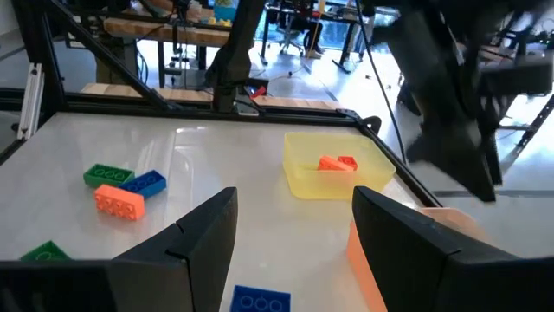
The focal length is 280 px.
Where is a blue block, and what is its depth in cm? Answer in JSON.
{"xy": [253, 299], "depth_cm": 30.6}
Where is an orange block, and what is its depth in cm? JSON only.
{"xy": [119, 203], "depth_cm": 37.9}
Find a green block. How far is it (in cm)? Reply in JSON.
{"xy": [102, 174], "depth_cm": 42.8}
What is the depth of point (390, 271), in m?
0.08
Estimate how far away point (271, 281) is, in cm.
34.6
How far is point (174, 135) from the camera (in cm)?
59.6
